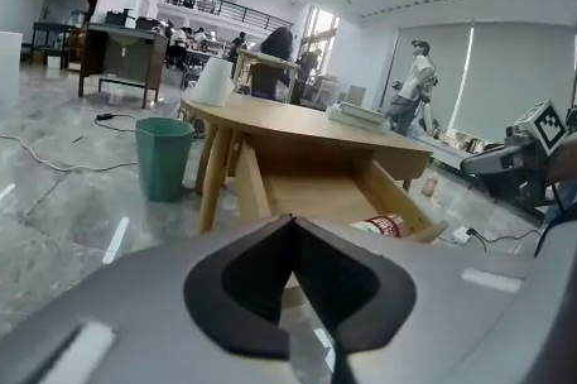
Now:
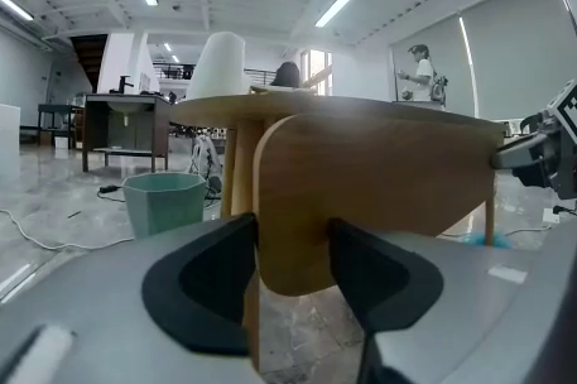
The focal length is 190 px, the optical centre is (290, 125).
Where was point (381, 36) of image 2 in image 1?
[393, 16]
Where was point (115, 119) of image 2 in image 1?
[113, 48]
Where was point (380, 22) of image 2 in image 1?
[395, 3]
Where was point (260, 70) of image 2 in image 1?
[264, 12]
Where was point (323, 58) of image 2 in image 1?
[331, 20]
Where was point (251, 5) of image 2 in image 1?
out of view
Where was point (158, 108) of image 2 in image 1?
[156, 44]
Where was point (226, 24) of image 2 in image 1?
out of view
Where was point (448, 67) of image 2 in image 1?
[443, 69]
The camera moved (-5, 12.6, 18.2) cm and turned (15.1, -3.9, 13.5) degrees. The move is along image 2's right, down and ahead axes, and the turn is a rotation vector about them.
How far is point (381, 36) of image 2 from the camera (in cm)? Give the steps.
Same point in image 1: (393, 16)
Lens distortion: too large to triangulate
Depth by eye ≈ 405.7 cm
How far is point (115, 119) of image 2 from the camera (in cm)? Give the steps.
Same point in image 1: (113, 48)
Lens distortion: too large to triangulate
Depth by eye ≈ 158.5 cm
